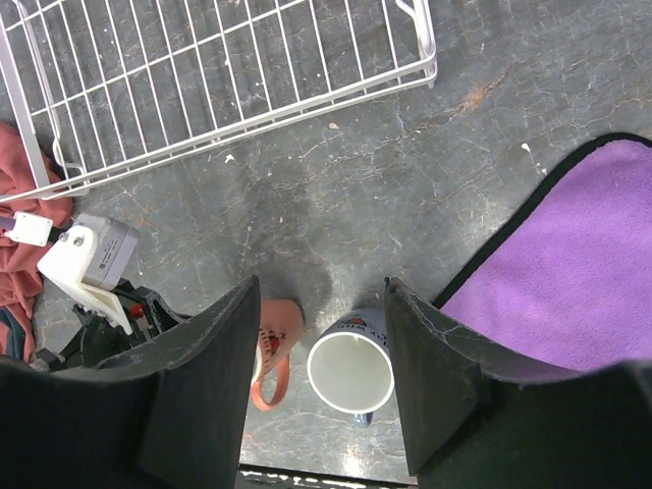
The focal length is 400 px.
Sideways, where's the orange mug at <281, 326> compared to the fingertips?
left: 3.7 cm
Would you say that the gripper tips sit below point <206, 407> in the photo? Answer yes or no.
no
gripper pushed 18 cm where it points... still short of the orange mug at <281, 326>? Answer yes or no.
no
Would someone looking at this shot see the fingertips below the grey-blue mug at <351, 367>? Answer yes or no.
no
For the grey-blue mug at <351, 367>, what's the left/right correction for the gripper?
right: 2.3 cm
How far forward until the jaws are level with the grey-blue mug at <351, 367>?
4.5 cm
